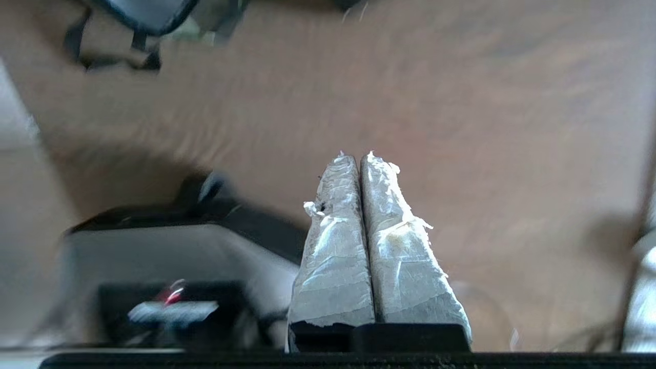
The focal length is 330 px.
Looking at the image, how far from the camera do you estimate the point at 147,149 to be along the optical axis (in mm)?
697

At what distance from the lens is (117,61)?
2.068ft

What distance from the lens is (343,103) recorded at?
60.8 centimetres

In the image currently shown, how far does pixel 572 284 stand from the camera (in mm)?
702

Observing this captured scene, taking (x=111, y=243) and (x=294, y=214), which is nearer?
(x=111, y=243)

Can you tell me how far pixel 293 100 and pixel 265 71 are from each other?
0.236 feet

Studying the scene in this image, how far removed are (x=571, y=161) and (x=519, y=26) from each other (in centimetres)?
26.1

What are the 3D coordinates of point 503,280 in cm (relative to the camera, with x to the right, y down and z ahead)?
(38.5, 20.4, 71.9)

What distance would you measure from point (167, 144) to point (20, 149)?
35.0cm

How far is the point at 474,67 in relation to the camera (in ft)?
1.816

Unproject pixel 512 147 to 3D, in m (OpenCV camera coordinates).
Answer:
(0.336, -0.073, 0.596)

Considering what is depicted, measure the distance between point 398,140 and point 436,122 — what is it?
0.075 metres

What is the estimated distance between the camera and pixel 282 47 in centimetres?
58.3

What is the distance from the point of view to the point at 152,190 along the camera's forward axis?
0.738 metres

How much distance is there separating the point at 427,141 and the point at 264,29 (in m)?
0.355

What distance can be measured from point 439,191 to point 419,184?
0.136 feet

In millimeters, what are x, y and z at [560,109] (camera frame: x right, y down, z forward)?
(400, -135, 561)

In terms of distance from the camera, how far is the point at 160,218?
46.2cm

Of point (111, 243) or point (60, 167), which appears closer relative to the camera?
point (111, 243)

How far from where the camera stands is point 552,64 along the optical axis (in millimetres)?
535
